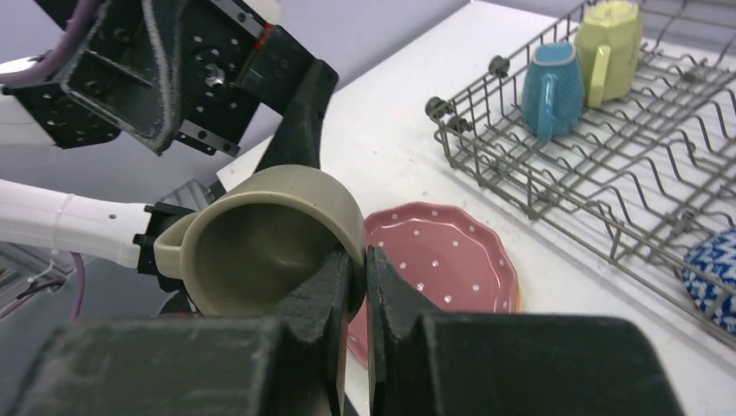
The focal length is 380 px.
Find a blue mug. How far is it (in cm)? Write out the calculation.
Position in the image: (553, 95)
Opposite edges: (553, 43), (553, 136)
Span in the image = 136 − 43 = 93 px
True span ≈ 11.9 cm
Depth = focal length × true span / span in the image = 380 × 11.9 / 93 = 48.6 cm
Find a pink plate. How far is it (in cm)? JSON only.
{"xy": [443, 249], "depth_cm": 42.1}
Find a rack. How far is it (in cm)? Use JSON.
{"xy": [627, 184], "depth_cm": 45.4}
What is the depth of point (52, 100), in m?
0.280
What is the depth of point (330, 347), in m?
0.071
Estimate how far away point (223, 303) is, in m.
0.145
